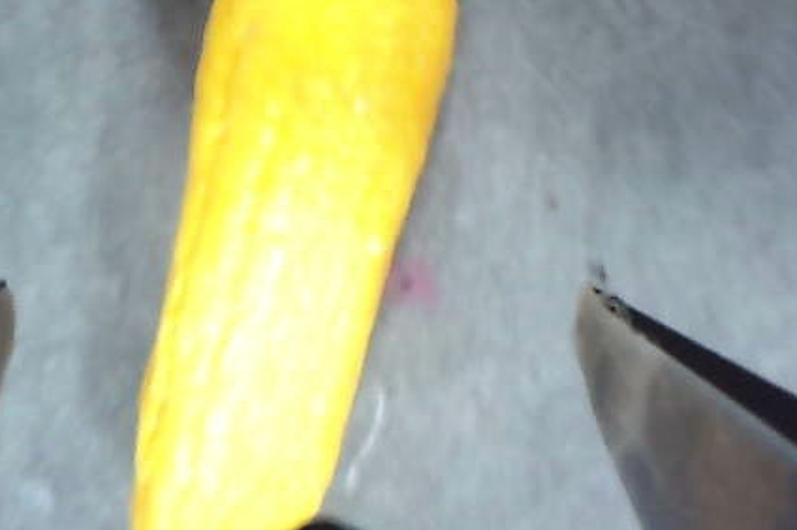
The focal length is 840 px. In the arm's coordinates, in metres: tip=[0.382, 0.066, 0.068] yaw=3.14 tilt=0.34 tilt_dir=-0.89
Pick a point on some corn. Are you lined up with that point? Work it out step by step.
Corn: pixel (314, 164)
Going straight down, the gripper lands at: (336, 312)
Gap right in the image: about -0.003 m
Gap up in the image: about 0.024 m
Image right, in the arm's axes = (cos(yaw), sin(yaw)) = (cos(3.14), sin(3.14)) = (-1.000, 0.002)
Image up, in the arm's axes = (-sin(yaw), cos(yaw)) = (-0.002, -1.000)
Move = gap right * image right + gap up * image up = -0.003 * (-1.000, 0.002) + 0.024 * (-0.002, -1.000) = (0.003, -0.024) m
Goal = tip + move = (0.382, 0.066) + (0.003, -0.024) = (0.385, 0.042) m
Distance to move = sqrt(0.003^2 + (-0.024)^2) = 0.024 m
Lined up (within 0.02 m)? 0.024 >= 0.02, so no
